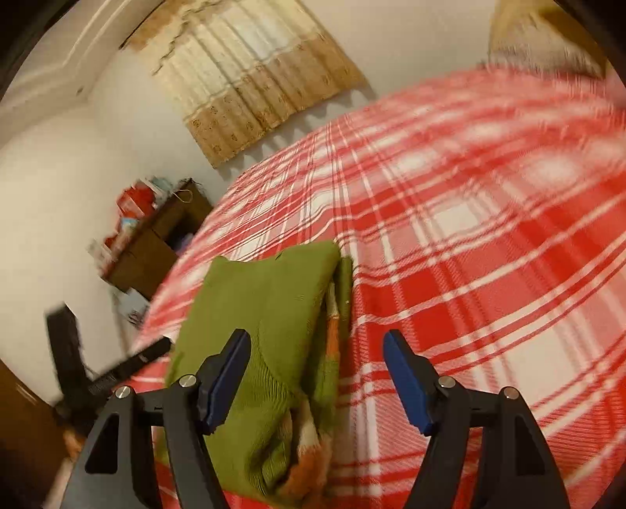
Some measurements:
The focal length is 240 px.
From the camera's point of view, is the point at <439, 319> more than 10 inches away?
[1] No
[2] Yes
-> [1]
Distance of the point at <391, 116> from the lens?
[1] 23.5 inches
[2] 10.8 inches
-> [1]
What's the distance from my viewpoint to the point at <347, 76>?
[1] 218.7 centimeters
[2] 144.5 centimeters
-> [2]
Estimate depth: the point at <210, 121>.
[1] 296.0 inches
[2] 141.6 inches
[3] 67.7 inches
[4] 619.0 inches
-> [3]
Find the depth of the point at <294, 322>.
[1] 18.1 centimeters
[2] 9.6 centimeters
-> [1]
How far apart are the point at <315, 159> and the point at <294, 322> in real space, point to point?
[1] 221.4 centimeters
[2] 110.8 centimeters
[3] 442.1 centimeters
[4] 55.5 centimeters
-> [4]
